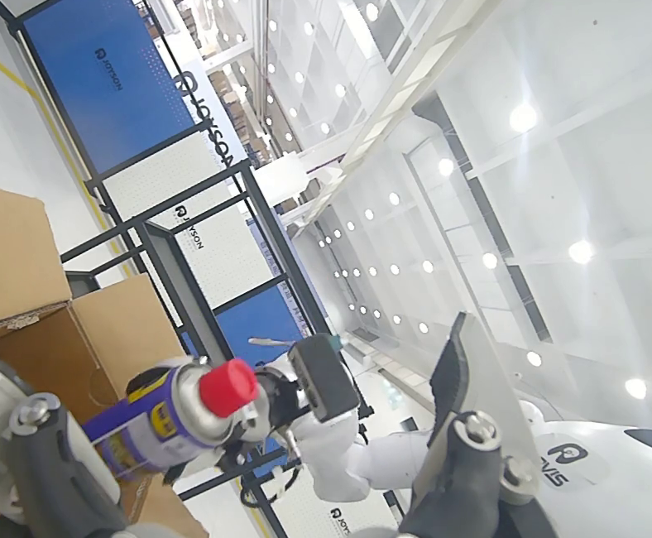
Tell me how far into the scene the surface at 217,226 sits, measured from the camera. It's about 10.5 ft away.
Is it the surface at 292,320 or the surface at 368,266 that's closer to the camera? The surface at 292,320 is nearer.
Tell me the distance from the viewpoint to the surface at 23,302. I'd say 1.1 ft.
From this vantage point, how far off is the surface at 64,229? Close to 7.4 ft.
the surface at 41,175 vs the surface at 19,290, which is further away The surface at 41,175 is further.
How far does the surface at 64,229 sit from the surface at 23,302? It's about 7.7 ft.
